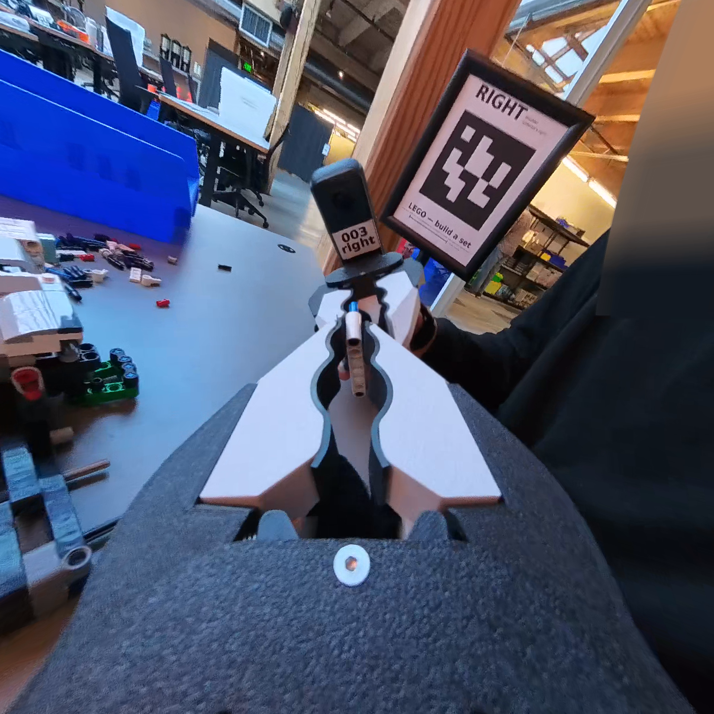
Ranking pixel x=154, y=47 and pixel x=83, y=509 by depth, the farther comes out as pixel x=154, y=47.
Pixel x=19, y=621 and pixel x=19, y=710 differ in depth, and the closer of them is pixel x=19, y=710.
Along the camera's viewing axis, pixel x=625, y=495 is 247 mm out.
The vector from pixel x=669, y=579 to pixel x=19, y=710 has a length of 324 mm.
